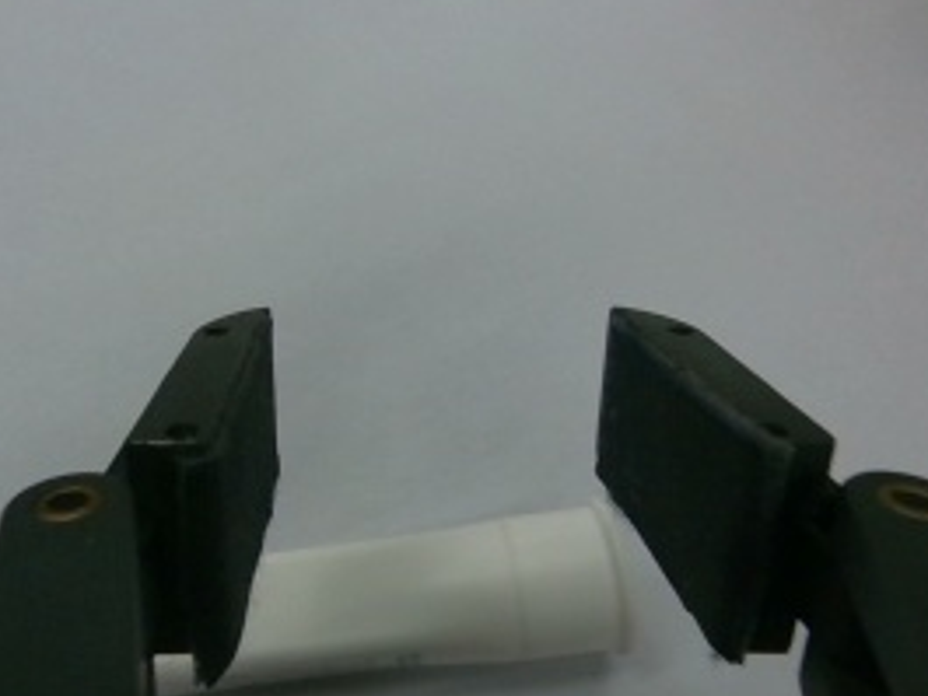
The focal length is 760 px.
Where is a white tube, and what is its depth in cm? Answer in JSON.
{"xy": [499, 589], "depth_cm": 12.4}
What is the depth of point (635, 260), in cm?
18.7
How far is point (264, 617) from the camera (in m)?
0.13
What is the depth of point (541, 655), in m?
0.13
